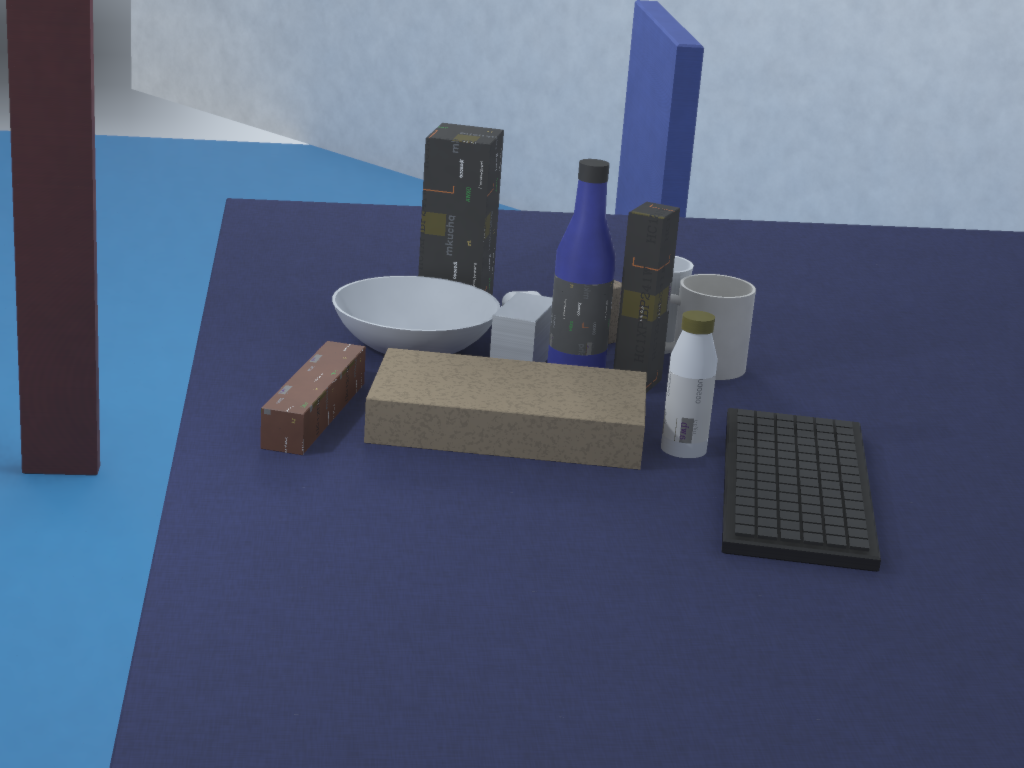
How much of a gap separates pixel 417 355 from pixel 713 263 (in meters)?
0.631

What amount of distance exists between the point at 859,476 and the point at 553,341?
1.164 feet

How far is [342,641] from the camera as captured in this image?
129.0 cm

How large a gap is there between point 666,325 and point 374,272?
1.456 feet

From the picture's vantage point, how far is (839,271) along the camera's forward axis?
2.244 metres

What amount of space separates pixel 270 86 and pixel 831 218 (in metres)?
2.353

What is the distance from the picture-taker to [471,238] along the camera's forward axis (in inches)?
75.78

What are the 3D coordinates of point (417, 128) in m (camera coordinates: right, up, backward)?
(-0.315, 0.852, -5.880)

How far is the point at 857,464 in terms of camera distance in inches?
63.83

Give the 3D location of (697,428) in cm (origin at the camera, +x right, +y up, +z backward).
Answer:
(17.3, -4.1, -164.1)

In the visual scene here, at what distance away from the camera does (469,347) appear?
1.888 meters

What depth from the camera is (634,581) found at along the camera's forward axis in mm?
1411

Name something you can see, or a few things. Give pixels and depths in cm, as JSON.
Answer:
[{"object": "keyboard", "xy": [798, 491], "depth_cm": 156.3}]

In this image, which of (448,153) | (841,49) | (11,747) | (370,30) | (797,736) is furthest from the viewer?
(370,30)

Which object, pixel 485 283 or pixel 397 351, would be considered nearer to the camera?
pixel 397 351

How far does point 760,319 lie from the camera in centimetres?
204.4

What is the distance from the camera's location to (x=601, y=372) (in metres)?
1.718

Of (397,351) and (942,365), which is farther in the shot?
(942,365)
